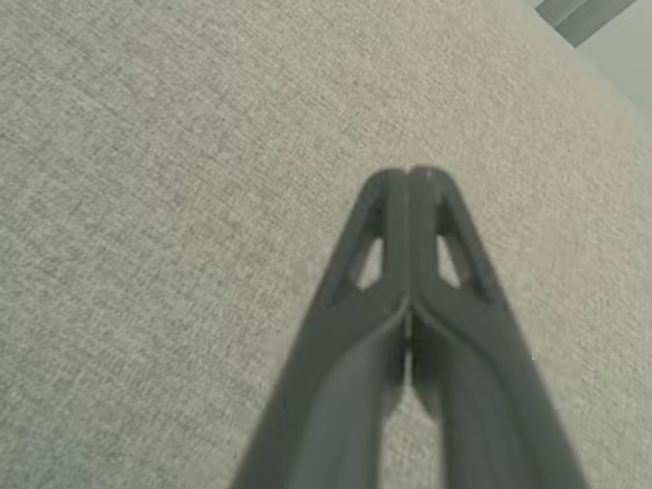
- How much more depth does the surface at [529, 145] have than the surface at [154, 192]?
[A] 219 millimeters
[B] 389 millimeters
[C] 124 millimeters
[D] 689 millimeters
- [C] 124 millimeters
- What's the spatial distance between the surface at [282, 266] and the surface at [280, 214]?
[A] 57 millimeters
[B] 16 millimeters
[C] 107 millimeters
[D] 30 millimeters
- [B] 16 millimeters
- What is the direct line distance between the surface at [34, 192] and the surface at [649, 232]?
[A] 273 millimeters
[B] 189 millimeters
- [A] 273 millimeters
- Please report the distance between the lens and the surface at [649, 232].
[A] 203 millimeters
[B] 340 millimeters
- [B] 340 millimeters
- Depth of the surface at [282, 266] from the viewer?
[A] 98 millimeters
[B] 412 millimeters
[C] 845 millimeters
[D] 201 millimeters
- [D] 201 millimeters
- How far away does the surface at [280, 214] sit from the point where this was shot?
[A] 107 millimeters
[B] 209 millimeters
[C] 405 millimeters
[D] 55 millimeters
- [B] 209 millimeters
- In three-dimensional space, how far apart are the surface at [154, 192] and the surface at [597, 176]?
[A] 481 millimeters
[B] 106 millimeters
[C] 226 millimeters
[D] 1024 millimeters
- [C] 226 millimeters
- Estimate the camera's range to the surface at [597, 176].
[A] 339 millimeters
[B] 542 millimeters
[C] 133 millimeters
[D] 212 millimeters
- [A] 339 millimeters
